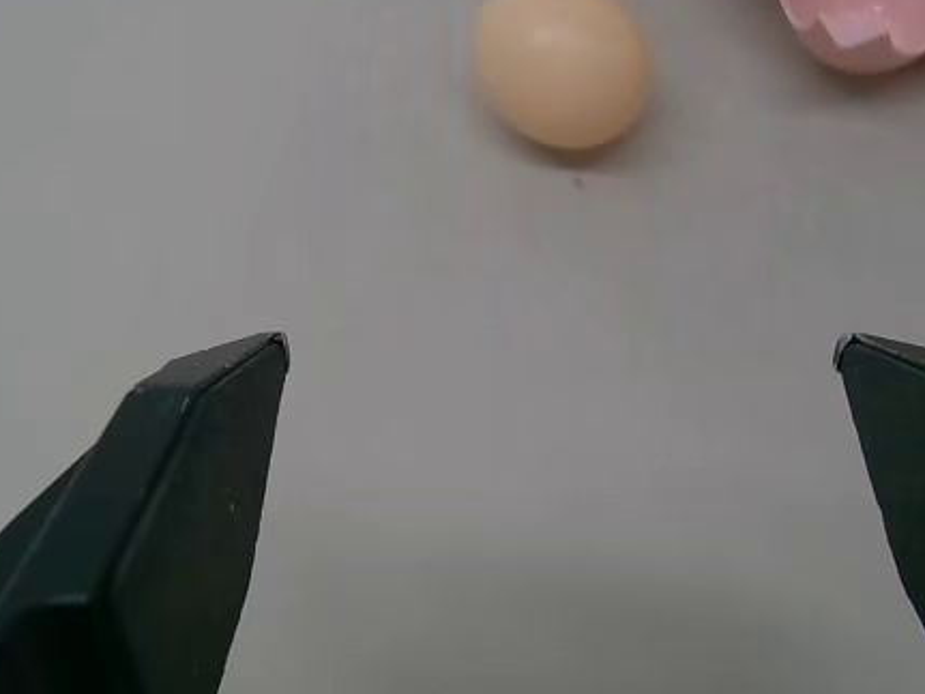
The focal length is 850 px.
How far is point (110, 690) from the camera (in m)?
0.062
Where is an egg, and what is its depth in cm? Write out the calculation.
Position in the image: (561, 52)
Edges: (473, 63), (653, 63)
Span in the image = 653 - 473 = 180 px
True span ≈ 4.2 cm
Distance = focal length × true span / span in the image = 850 × 4.2 / 180 = 19.8 cm
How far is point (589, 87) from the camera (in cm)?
19.4
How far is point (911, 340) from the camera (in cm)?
17.1
